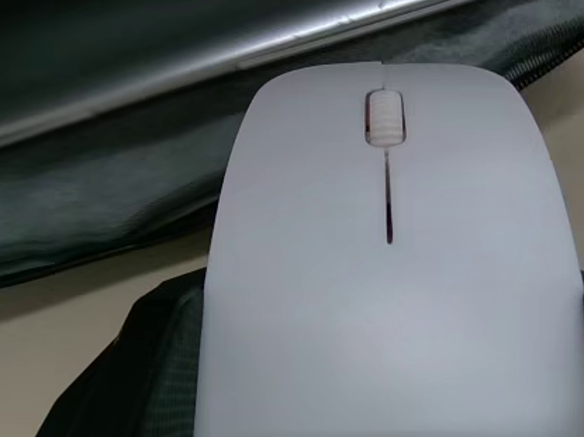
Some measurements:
<question>Has the glossy white mouse seen at (390, 353) got more than 100 millimetres of space between it and the camera?</question>
<answer>No.</answer>
<question>What's the camera's distance to the point at (328, 187)? No need to be exact.</question>
<answer>Roughly 88 millimetres.</answer>
<question>Does the point at (180, 323) sit beyond the 200 millimetres mark from the camera?</question>
<answer>No.</answer>
<question>How far away does the point at (494, 103) sit from the point where this was shot? No need to be exact.</question>
<answer>Roughly 96 millimetres.</answer>
<question>How far back from the lens is the point at (511, 162)? No need to be exact.</question>
<answer>Roughly 88 millimetres.</answer>
